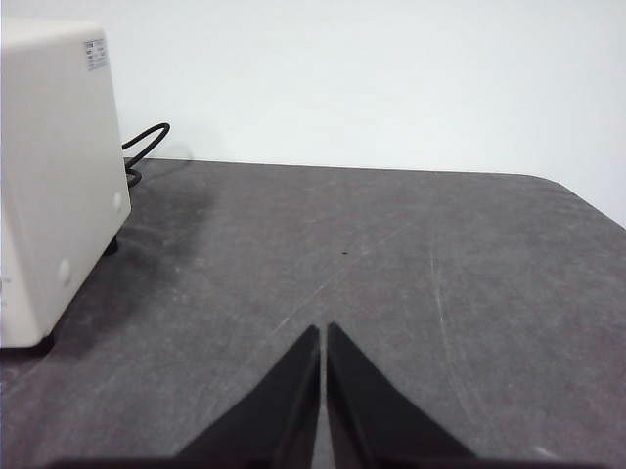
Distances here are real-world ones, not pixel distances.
how far between the spot at (79, 54) and the spot at (483, 214)
48.1 cm
Camera distance of the spot at (58, 61)?
29.1 cm
Using depth, how far is the spot at (291, 277) from the spot at (166, 214)?
19.5 cm
